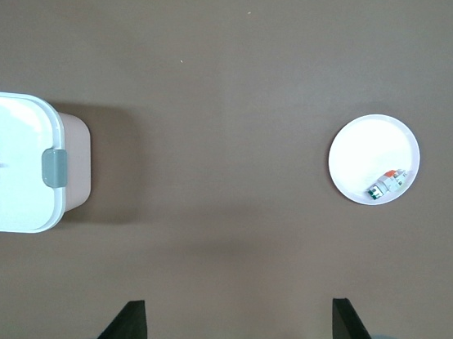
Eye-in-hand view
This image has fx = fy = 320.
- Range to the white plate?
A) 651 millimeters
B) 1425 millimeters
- A) 651 millimeters
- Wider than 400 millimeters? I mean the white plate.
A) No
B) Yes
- A) No
